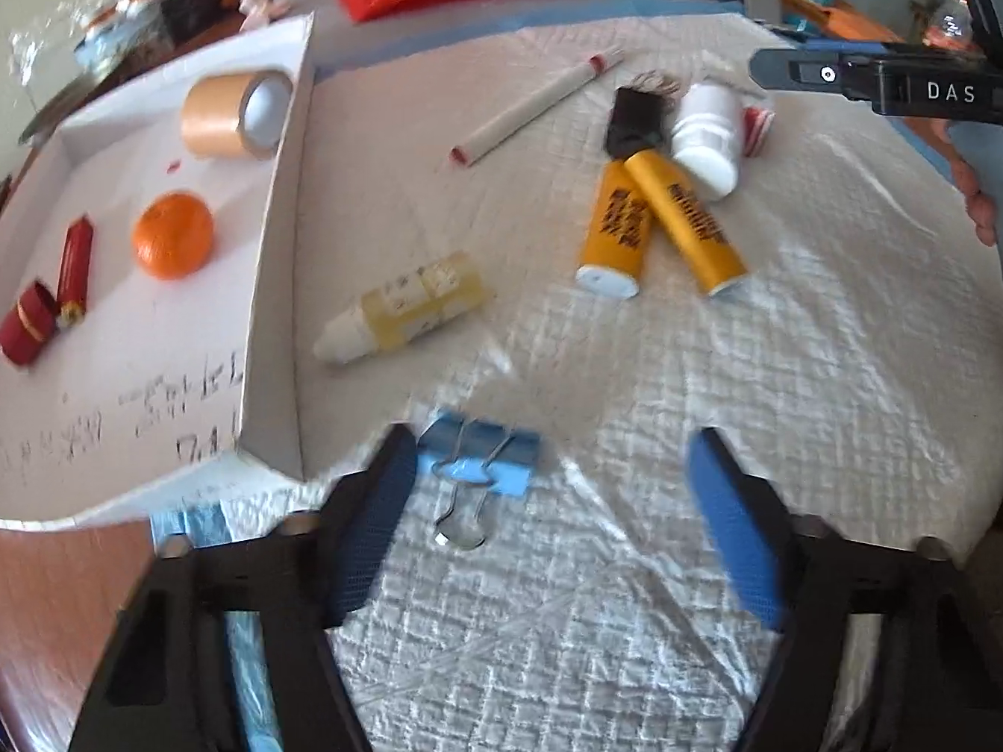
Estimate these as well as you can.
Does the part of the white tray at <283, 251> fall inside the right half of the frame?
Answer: no
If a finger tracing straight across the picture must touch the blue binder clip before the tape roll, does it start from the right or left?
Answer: right
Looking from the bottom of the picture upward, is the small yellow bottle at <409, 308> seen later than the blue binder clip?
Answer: yes
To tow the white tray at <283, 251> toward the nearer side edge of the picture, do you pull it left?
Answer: yes
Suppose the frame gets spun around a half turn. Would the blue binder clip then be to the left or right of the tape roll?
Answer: left
